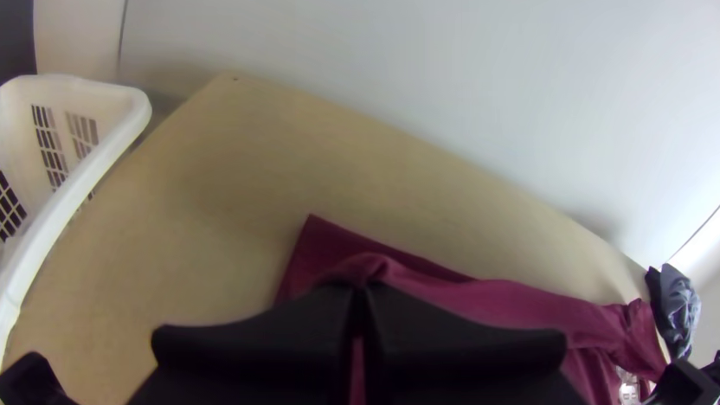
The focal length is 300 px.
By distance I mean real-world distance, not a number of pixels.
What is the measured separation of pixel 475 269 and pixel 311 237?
16.3 cm

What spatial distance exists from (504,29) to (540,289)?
0.381 meters

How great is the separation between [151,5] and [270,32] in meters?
0.281

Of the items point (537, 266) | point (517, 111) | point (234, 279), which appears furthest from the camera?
point (517, 111)

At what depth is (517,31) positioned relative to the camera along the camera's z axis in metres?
0.369

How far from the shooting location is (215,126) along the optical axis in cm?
27.0

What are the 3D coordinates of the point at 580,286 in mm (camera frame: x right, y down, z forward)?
(321, 121, 335)

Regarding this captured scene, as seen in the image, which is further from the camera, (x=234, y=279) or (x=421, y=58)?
(x=421, y=58)

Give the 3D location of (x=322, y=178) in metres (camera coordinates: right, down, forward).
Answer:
(-0.035, -0.022, 0.278)

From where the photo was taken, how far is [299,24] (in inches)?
16.18

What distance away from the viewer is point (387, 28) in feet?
1.325

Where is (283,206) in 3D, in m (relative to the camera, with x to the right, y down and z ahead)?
(-0.062, 0.003, 0.238)

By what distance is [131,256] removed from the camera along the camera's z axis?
0.514 ft

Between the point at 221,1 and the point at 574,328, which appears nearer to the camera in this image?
the point at 574,328

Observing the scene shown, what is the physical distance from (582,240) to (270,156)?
21.16 inches

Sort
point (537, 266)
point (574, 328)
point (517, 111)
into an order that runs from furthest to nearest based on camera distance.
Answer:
point (517, 111) → point (537, 266) → point (574, 328)

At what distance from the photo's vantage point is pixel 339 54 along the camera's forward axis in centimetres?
44.2

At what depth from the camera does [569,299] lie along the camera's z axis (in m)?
0.295

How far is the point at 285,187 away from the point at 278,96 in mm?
157

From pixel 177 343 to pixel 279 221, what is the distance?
0.195 m

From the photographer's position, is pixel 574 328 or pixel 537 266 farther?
pixel 537 266

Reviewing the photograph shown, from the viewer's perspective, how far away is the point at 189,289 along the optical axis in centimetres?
16.3

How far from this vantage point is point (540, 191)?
57.5 centimetres
